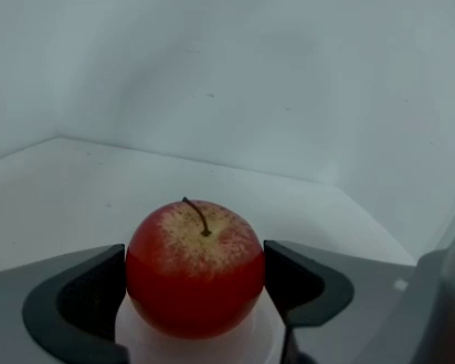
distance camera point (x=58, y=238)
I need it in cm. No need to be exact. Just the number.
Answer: 12
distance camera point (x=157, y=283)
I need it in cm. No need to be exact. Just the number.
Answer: 7
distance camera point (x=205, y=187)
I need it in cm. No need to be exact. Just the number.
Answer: 30
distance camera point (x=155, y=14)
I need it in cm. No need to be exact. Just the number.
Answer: 23
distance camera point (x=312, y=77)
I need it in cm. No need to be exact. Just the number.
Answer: 33
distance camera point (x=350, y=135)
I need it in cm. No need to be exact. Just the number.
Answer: 41
